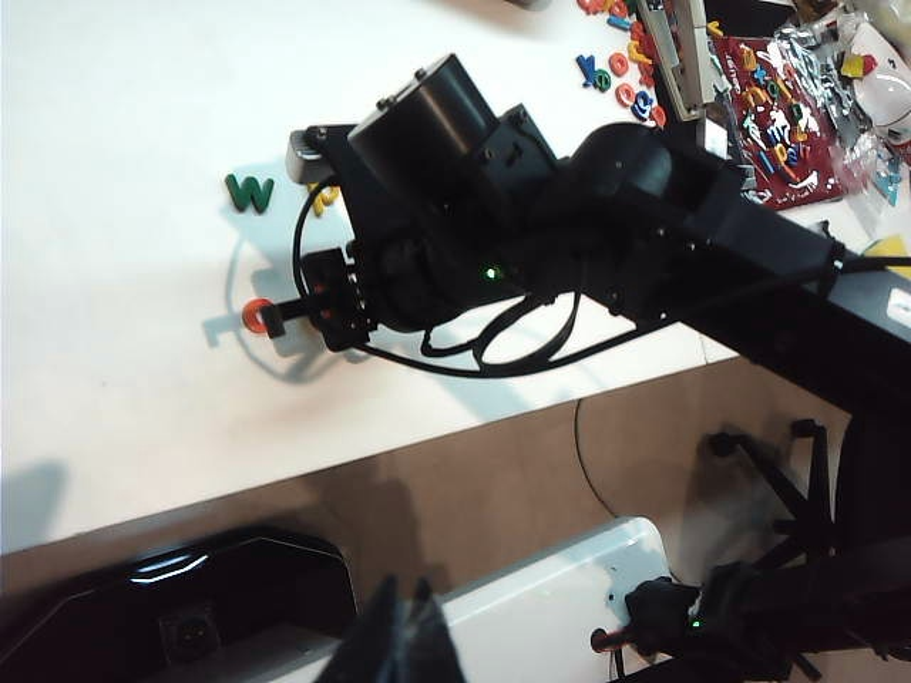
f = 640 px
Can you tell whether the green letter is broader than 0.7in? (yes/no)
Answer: yes
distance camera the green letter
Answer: 17.8in
